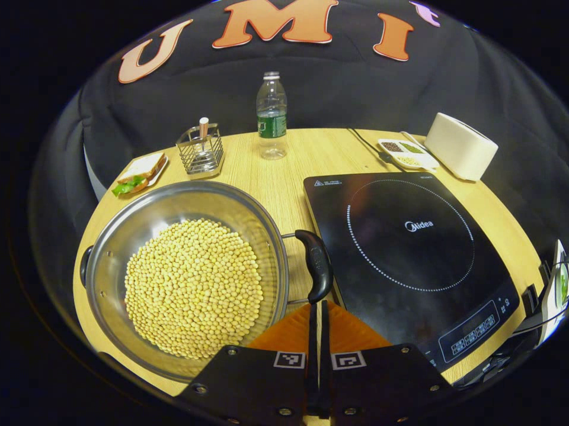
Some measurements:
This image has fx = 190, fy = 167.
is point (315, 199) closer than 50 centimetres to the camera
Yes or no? yes
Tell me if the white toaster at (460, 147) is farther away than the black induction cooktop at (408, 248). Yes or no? yes
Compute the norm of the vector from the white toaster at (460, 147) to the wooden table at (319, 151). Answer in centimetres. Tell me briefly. Looks like 38.8 centimetres.
